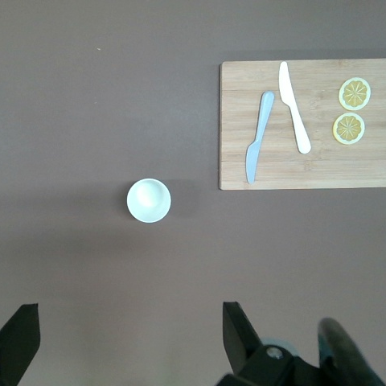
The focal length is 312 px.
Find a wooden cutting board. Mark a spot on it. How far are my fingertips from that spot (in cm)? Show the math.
Where the fingertips would meet: at (130, 307), depth ≈ 16.4 cm
Wooden cutting board: at (318, 169), depth ≈ 60.4 cm
Forward = object depth - fingertip depth = 60.4 - 16.4 = 44.0 cm
Right of the fingertips ≈ 33.6 cm
Down from the fingertips ≈ -10.9 cm
Total distance = √(forward² + right² + down²) = √(44.0² + 33.6² + (-10.9)²) = 56.4 cm
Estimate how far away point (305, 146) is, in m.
0.597
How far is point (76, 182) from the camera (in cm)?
61.9
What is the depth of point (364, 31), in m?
0.578
